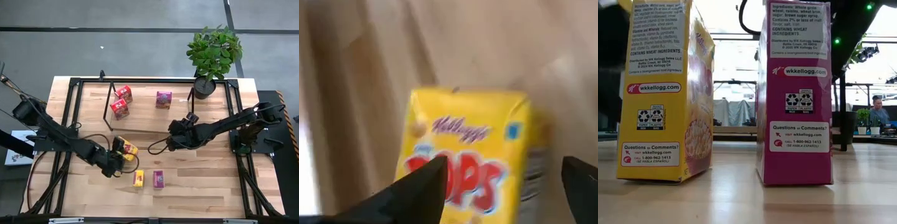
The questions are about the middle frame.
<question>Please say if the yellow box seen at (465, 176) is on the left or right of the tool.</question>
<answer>Left.</answer>
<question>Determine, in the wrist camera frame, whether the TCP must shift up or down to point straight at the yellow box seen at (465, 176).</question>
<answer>Down.</answer>
